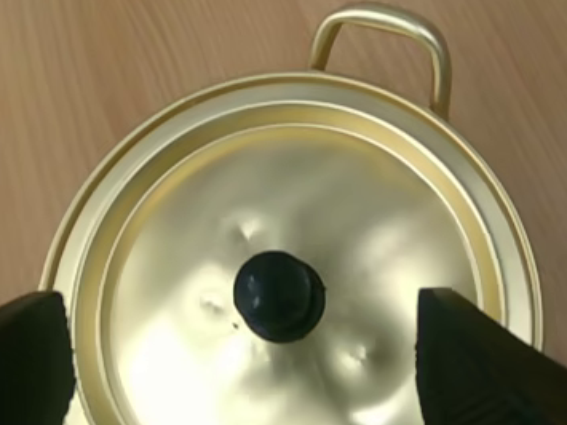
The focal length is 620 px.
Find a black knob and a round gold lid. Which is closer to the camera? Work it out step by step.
Black knob: pixel (278, 297), depth ≈ 18.5 cm
Round gold lid: pixel (339, 213), depth ≈ 22.3 cm
Comparison: 18.5 < 22.3
Closer: black knob
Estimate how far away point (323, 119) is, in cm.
23.9
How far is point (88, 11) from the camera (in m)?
0.352
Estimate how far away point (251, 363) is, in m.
0.200
